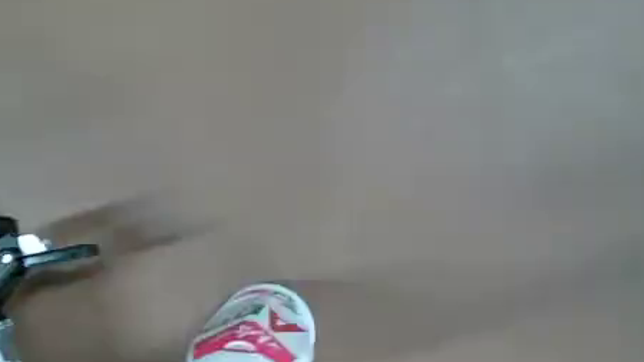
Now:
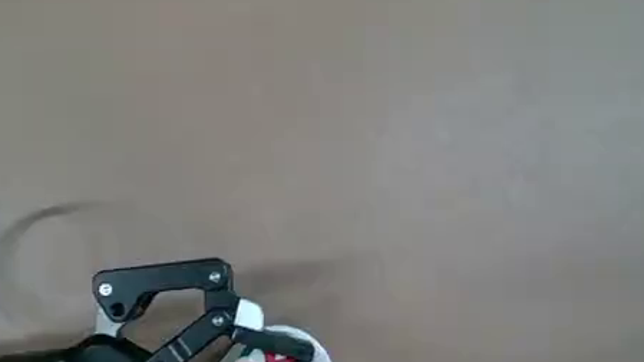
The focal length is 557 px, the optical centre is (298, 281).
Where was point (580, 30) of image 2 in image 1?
out of view
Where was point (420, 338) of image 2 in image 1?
[391, 272]
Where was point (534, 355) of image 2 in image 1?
[495, 278]
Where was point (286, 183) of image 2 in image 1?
[256, 143]
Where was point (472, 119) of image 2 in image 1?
[423, 64]
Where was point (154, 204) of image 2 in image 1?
[141, 175]
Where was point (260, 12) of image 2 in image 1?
out of view
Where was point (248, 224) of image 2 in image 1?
[227, 185]
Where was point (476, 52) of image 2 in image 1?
out of view
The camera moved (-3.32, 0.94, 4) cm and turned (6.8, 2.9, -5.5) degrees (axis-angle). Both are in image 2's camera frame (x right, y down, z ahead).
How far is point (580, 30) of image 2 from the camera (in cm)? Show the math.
Same point in image 1: out of view, so can't triangulate
Estimated depth ≈ 34.8 cm
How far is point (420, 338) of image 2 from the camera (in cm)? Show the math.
Same point in image 1: (391, 272)
Lens distortion: small
With the camera's turn undone = (391, 272) rotated by (-6.8, -2.9, 5.5) degrees = (360, 346)
Shift in x = 360 − 420 = -60 px
Pixels from centre = 360 − 298 = 62 px
Depth = (focal length × move right − pixels from centre × move ahead) ÷ shift = (557 × (-3.32) − 62 × 4) ÷ (-60) = (-1849.24 − 248) ÷ (-60) = -2097.24 ÷ (-60) = 35.0 cm
